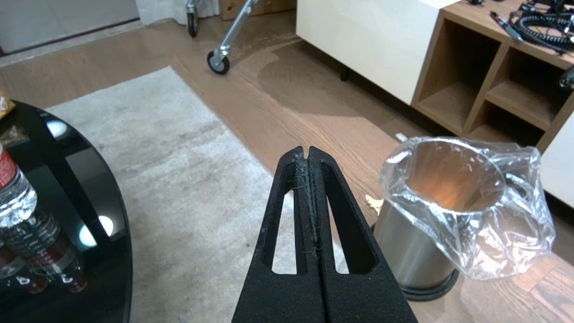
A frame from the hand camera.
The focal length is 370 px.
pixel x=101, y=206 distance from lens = 44.4 cm.
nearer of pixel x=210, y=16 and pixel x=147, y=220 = Pixel x=147, y=220.
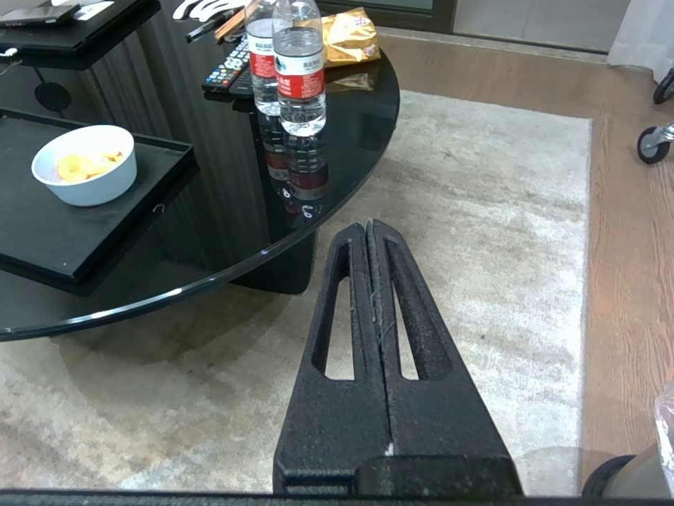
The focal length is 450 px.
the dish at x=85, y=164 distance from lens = 58.9 cm.
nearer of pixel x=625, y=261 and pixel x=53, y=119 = Pixel x=53, y=119.
